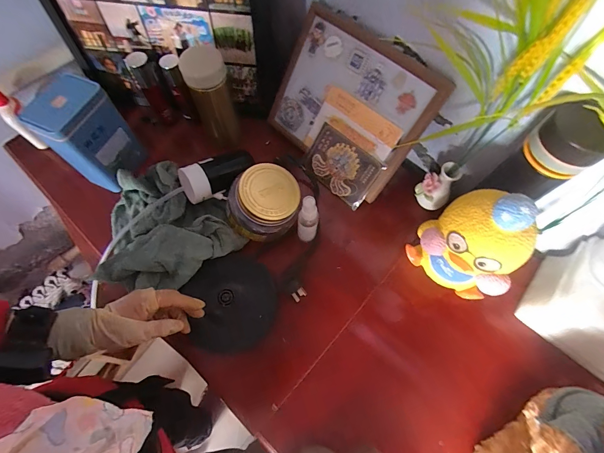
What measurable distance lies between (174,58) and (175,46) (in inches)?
2.42

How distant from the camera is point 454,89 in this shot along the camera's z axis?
0.45 m

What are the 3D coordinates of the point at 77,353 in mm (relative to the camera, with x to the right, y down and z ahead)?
(-271, 153, 366)

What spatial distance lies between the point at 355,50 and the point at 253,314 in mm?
469

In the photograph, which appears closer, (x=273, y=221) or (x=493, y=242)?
(x=493, y=242)

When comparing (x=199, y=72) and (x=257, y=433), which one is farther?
(x=199, y=72)

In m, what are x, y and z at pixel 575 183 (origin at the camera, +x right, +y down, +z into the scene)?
(0.400, -0.063, 0.444)

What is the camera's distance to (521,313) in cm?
48.9

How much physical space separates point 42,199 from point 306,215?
2.731 feet

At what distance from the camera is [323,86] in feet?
1.86

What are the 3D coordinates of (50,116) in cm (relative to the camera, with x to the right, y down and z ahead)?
(-37.7, -16.6, 45.5)

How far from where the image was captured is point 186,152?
703 mm

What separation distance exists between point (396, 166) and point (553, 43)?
25.0 centimetres

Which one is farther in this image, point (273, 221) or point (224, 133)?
point (224, 133)

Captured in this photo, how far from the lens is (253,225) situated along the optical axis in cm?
49.4

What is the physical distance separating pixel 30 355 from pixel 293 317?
1.069ft

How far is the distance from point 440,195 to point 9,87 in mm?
871

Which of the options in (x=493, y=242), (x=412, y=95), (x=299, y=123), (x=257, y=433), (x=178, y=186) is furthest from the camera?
(x=299, y=123)

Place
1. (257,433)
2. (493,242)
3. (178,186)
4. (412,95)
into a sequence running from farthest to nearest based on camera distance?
(178,186), (412,95), (257,433), (493,242)

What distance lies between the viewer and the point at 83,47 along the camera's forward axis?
602 millimetres

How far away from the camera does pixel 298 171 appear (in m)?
0.63

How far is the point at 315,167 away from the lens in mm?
594

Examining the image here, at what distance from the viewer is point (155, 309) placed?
39.3cm
